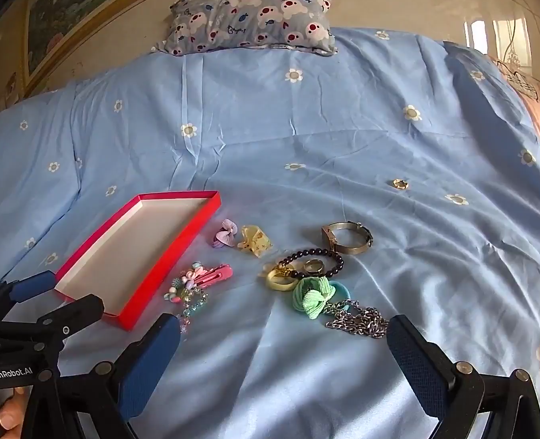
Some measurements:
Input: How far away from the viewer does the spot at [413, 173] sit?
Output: Roughly 43.7 cm.
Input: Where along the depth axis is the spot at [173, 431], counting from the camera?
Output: Roughly 11.9 cm.
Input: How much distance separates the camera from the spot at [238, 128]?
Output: It's about 63.0 cm away.
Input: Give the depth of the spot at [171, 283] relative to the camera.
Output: About 28.0 cm from the camera.
